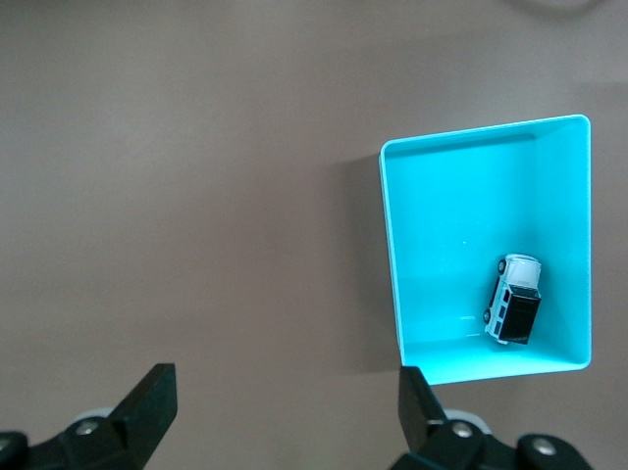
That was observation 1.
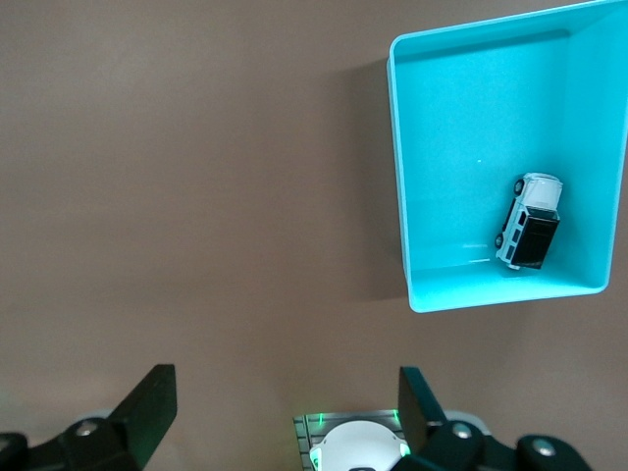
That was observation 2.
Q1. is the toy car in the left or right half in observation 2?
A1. right

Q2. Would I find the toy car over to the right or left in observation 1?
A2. right

